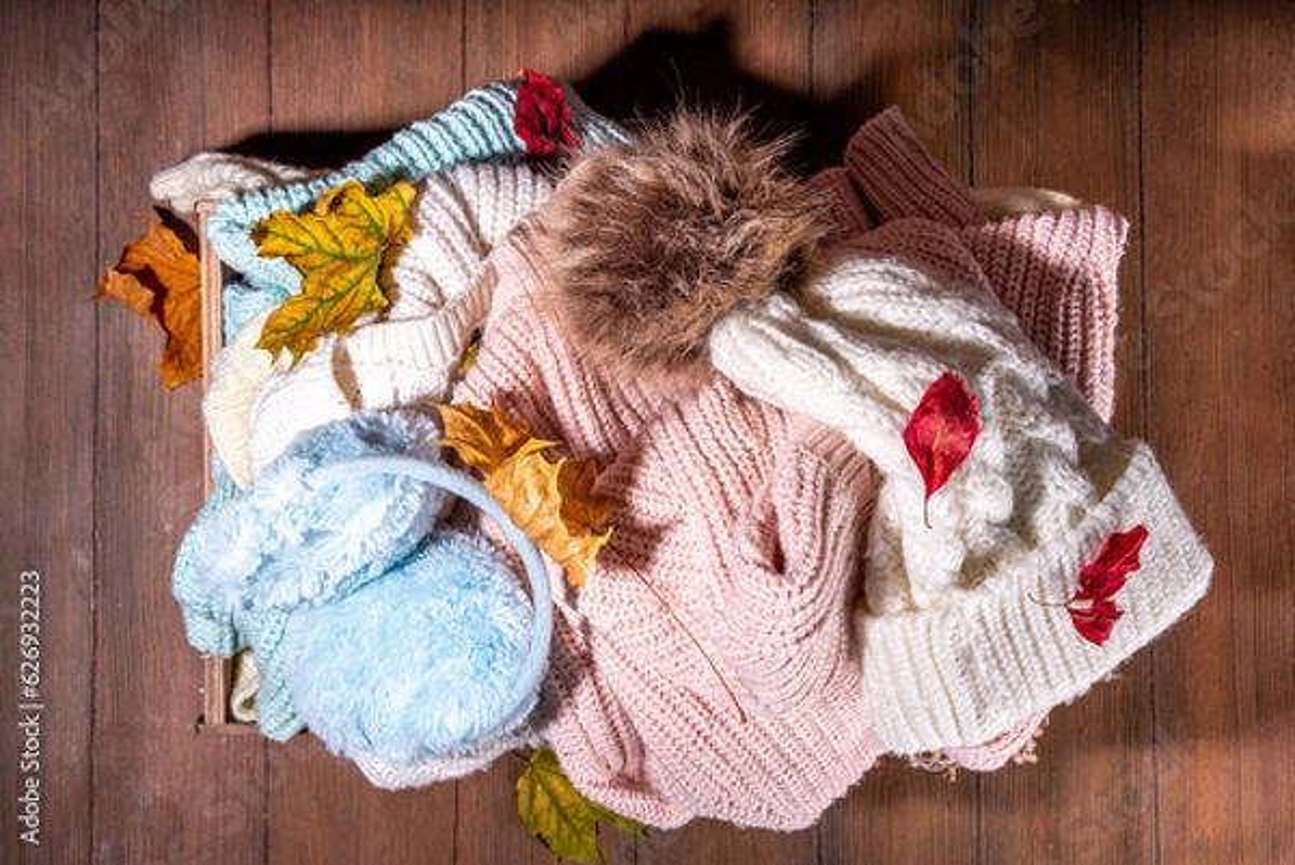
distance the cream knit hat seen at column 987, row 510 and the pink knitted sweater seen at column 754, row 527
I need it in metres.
0.127 metres
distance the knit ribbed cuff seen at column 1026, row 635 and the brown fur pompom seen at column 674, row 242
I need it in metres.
0.296 metres
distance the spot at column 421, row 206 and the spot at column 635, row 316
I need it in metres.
0.219 metres
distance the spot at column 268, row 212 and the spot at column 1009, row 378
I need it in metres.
0.487 metres
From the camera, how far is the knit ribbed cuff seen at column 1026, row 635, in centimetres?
86.9 centimetres
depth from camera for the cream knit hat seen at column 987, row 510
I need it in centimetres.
84.0 centimetres
